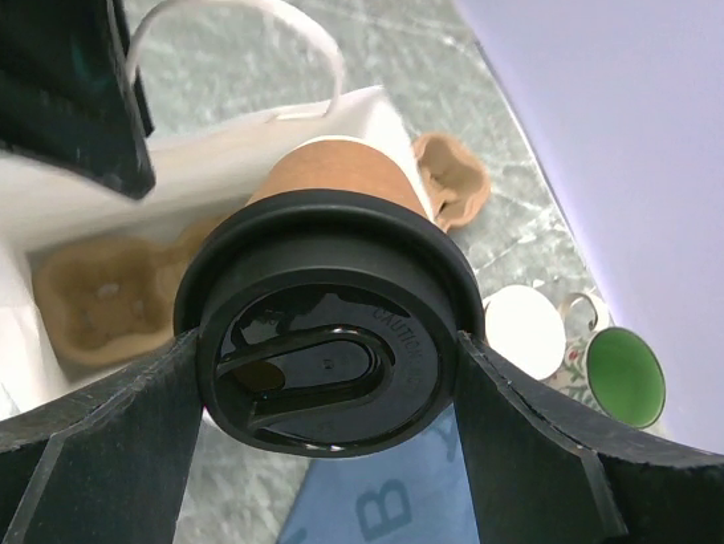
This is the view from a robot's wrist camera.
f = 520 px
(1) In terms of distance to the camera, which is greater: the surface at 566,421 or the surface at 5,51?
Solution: The surface at 5,51.
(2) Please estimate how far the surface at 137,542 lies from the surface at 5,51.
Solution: Around 13.9 centimeters.
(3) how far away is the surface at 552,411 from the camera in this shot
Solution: Around 9.0 centimeters.
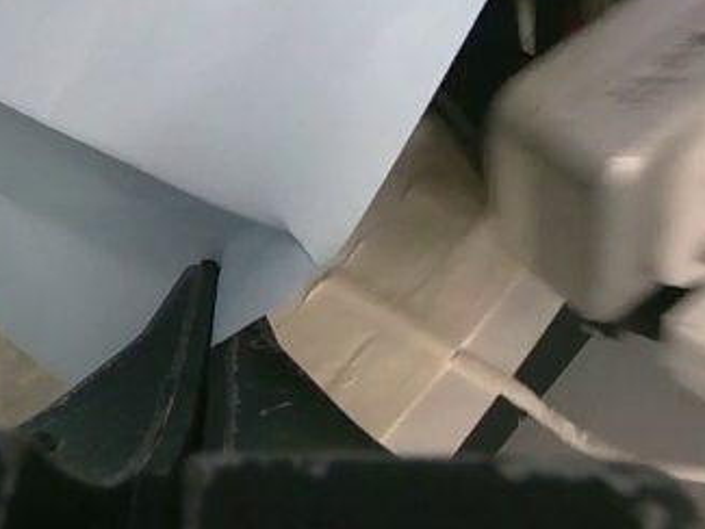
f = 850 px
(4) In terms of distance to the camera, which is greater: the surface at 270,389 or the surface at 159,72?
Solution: The surface at 159,72.
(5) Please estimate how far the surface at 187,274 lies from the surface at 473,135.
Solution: Around 11.3 centimeters.
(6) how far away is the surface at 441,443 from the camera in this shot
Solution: Around 21.7 centimeters.
